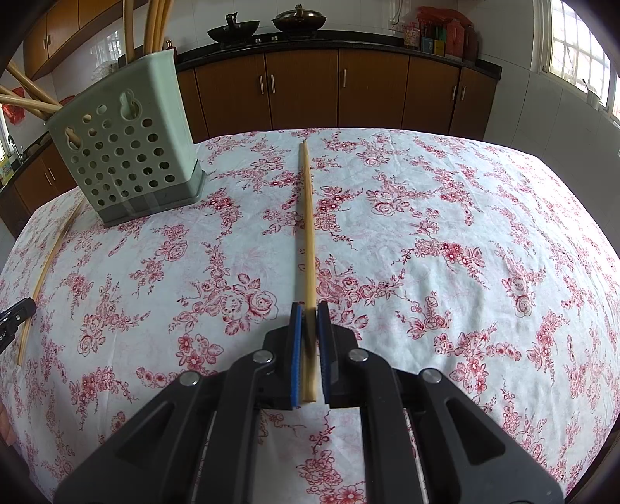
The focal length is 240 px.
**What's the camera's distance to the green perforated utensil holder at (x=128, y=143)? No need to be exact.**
14 centimeters

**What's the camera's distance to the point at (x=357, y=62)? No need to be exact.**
93 centimeters

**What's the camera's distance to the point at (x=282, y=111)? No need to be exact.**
112 centimeters

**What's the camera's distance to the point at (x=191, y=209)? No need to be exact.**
19 centimeters

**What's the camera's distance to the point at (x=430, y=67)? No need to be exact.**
92 centimeters

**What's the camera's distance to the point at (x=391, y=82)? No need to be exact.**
101 centimeters

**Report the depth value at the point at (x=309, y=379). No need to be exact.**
10 centimeters

